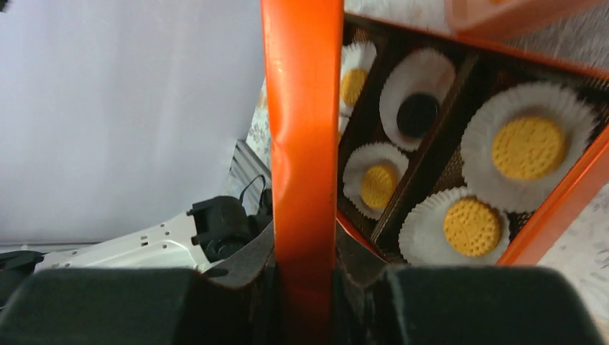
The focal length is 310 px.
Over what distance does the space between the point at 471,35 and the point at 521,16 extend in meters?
0.037

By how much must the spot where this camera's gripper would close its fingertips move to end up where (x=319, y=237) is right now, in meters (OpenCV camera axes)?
(0.004, -0.002, -0.069)

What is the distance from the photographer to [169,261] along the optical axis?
0.397 m

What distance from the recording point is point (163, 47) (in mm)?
573

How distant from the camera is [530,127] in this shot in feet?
0.754

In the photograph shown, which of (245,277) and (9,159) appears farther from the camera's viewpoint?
(9,159)

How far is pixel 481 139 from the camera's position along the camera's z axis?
0.854 feet

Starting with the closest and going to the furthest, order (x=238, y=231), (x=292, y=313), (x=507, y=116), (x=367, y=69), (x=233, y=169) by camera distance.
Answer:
(x=292, y=313)
(x=507, y=116)
(x=367, y=69)
(x=238, y=231)
(x=233, y=169)

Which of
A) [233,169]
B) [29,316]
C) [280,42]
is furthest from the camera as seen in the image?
[233,169]

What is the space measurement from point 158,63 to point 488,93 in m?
0.559

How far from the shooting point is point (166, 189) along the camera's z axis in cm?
70.9

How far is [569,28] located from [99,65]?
2.130 ft

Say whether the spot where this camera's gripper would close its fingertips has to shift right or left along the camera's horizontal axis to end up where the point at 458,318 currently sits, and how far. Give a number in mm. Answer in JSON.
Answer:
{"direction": "right", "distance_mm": 16}

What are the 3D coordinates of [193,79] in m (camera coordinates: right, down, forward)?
(-0.230, -0.195, 0.623)

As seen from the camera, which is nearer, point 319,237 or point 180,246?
point 319,237

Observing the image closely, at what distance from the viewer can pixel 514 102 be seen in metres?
0.240

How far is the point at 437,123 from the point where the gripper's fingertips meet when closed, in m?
0.170

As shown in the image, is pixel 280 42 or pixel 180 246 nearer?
pixel 280 42

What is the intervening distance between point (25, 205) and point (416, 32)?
28.85 inches

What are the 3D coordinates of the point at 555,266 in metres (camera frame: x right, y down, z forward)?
(0.179, 0.065, 0.221)

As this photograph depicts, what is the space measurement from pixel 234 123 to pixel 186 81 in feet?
0.450

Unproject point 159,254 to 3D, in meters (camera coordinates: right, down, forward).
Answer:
(-0.189, 0.099, 0.393)

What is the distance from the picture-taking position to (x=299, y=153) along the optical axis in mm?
74

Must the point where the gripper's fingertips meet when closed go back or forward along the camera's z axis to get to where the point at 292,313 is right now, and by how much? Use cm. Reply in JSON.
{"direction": "back", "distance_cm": 6.1}

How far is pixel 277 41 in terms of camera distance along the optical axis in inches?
2.62

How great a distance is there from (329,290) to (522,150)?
0.218m

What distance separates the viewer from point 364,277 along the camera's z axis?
0.070 meters
